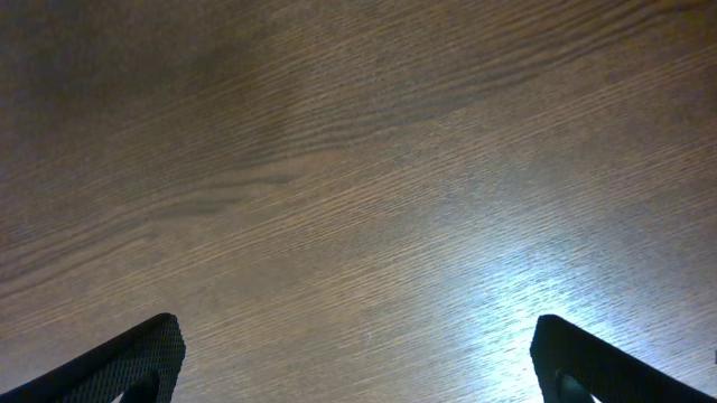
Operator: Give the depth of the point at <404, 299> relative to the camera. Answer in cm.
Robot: ~24.3 cm.
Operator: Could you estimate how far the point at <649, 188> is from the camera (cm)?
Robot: ~23.4 cm.
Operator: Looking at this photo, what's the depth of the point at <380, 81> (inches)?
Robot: ~9.0 in.
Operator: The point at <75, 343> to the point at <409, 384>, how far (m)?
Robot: ~0.233 m.
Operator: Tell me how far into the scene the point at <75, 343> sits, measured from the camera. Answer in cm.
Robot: ~24.9 cm.
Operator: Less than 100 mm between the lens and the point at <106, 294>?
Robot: No.
